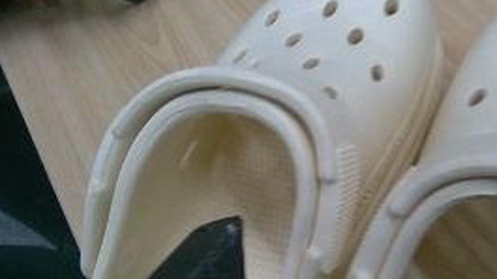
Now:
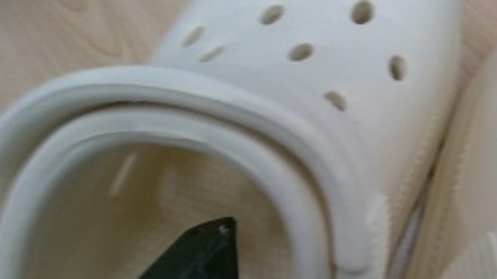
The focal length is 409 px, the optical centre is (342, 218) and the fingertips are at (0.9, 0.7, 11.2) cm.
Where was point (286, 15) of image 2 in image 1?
[302, 40]
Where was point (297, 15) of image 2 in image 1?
[310, 40]
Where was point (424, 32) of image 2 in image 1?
[402, 50]
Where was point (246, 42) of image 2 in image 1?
[275, 58]
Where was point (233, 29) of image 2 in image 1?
[267, 50]
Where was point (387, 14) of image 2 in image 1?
[373, 37]
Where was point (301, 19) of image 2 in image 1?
[312, 42]
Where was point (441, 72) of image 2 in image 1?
[416, 78]
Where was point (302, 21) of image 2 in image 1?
[314, 43]
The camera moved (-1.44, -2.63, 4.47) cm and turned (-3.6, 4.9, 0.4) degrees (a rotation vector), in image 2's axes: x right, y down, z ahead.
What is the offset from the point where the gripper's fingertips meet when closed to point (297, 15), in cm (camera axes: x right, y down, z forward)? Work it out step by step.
Same point in image 1: (310, 40)
Lens distortion: small
Without the rotation = (310, 40) rotated by (3.6, -4.9, -0.4) degrees = (272, 7)
Disparity in x = 272 - 297 = -25 px
Pixels from centre = 272 - 342 = -70 px
Depth = (focal length * move right - pixels from centre * move ahead) / disparity = (409 * (-1.44) - (-70) * 4.47) / (-25) = (-588.96 - (-312.9)) / (-25) = -276.06 / (-25) = 11.0 cm
Right of the camera = (x - centre x) * depth / focal length = (297 - 342) * 11.0 / 409 = -1.2 cm
Down from the camera = (y - centre y) * depth / focal length = (15 - 218) * 11.0 / 409 = -5.5 cm
From the fingertips = (right, down, depth) - fingertips = (-1.2, -5.5, 11.0) - (0.9, 0.7, 11.2) = (-2.1, -6.2, -0.2) cm
Would the fingertips close on that exact spot? no
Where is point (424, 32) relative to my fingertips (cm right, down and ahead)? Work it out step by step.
Same point in image 1: (402, 50)
Lens distortion: small
Without the rotation = (402, 50) rotated by (3.6, -4.9, -0.4) degrees = (367, 20)
Disparity in x = 367 - 424 = -57 px
Pixels from centre = 367 - 342 = 25 px
Depth = (focal length * move right - pixels from centre * move ahead) / disparity = (409 * (-1.44) - 25 * 4.47) / (-57) = (-588.96 - 111.75) / (-57) = -700.71 / (-57) = 12.3 cm
Right of the camera = (x - centre x) * depth / focal length = (424 - 342) * 12.3 / 409 = 2.5 cm
Down from the camera = (y - centre y) * depth / focal length = (32 - 218) * 12.3 / 409 = -5.6 cm
From the fingertips = (right, down, depth) - fingertips = (2.5, -5.6, 12.3) - (0.9, 0.7, 11.2) = (1.6, -6.3, 1.1) cm
Would the fingertips close on that exact spot? no
